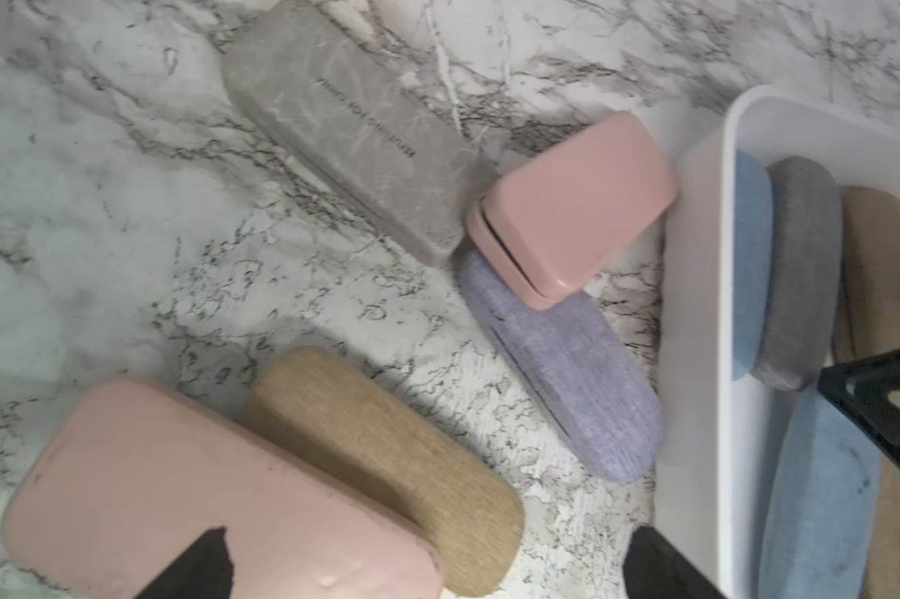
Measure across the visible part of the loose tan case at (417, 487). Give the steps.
Actual size ≈ 15.6 cm
Opposite edges: (266, 366), (512, 563)
Size in pixels = sqrt((512 - 266)^2 + (563 - 366)^2) = 315 px
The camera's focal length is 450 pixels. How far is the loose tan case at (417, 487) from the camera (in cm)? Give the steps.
Depth = focal length * actual size / size in pixels = 450 * 15.6 / 315 = 22.3 cm
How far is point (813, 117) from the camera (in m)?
0.298
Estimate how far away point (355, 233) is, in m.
0.275
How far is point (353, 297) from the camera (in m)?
0.268
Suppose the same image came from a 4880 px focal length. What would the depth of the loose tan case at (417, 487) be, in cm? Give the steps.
Depth = focal length * actual size / size in pixels = 4880 * 15.6 / 315 = 241.7 cm
